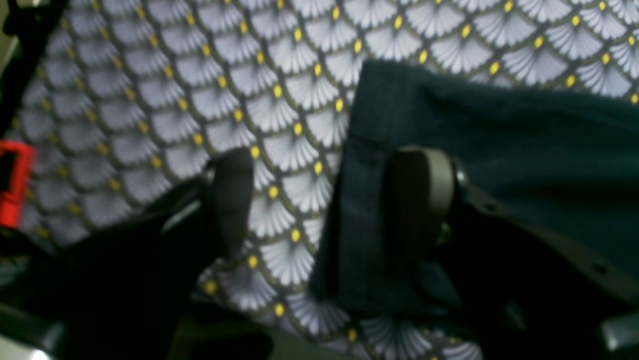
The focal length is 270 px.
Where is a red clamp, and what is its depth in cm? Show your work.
Location: (16, 151)
Edge pixels: (17, 142), (17, 227)
Apparent size = 227 − 142 = 85 px
Actual size ≈ 5.5 cm
Depth = focal length × actual size / apparent size = 270 × 5.5 / 85 = 17.5 cm
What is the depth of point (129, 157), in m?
0.17
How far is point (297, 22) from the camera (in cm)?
17.4
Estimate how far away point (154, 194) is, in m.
0.16
